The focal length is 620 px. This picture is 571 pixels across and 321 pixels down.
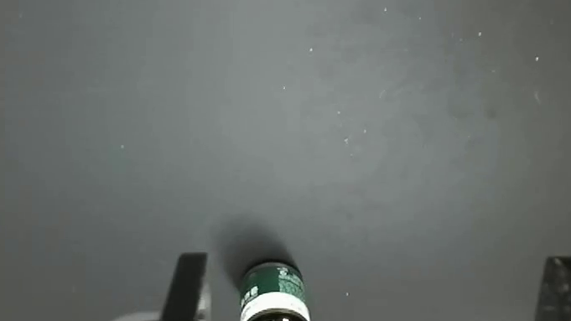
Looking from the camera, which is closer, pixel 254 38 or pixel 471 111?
pixel 254 38

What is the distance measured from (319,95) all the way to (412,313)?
0.266 m

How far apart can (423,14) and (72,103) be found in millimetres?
295

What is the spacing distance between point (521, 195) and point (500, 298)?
125 millimetres

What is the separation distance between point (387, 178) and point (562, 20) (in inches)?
7.52

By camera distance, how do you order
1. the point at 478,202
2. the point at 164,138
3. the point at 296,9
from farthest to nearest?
the point at 478,202 > the point at 164,138 > the point at 296,9

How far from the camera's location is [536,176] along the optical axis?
582 mm

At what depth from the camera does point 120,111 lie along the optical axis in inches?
20.43

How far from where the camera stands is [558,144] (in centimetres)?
56.9

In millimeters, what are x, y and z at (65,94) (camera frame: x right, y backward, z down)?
(-182, -508, -54)

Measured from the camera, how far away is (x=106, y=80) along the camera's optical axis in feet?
1.660

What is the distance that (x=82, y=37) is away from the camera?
489 millimetres

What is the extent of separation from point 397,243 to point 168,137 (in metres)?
0.244

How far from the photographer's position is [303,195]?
1.870ft

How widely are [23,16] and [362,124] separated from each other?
0.947ft

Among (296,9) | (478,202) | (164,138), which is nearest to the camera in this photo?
(296,9)

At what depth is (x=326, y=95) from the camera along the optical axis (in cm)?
52.9

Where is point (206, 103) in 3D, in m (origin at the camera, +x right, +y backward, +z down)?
(-0.067, -0.523, -0.048)

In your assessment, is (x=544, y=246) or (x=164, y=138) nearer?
(x=164, y=138)

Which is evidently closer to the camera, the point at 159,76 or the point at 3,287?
the point at 159,76

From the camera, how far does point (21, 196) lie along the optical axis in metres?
0.546

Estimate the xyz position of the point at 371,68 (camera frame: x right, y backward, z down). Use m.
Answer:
(0.071, -0.522, -0.076)

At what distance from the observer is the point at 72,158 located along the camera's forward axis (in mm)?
535
